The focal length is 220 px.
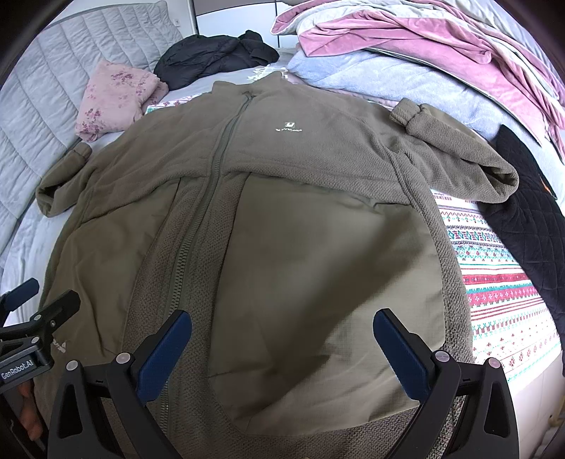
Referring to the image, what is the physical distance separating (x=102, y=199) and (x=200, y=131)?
209 mm

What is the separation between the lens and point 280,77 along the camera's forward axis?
405mm

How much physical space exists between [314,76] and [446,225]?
1.508ft

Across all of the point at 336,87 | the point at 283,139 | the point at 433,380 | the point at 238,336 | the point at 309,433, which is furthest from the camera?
the point at 336,87

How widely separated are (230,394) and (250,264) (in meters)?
0.116

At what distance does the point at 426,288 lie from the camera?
15.9cm

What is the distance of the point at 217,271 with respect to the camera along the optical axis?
19.6 centimetres

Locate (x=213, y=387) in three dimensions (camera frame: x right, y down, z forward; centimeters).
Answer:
(-5.5, 11.3, 14.5)

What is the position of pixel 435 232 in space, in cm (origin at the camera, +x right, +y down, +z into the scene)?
(16.1, -1.7, 18.7)

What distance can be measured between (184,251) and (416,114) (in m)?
0.394

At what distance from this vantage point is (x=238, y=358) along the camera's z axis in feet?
0.514

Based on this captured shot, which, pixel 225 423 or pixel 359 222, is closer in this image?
pixel 225 423

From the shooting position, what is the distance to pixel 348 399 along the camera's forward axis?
5.03 inches

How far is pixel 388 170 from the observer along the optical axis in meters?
0.253

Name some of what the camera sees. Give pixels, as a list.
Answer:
- black quilted garment (530, 219)
- patterned blanket (494, 282)

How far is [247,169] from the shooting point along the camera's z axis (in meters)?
0.267

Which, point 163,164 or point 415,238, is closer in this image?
point 415,238

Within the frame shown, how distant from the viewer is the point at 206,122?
351mm
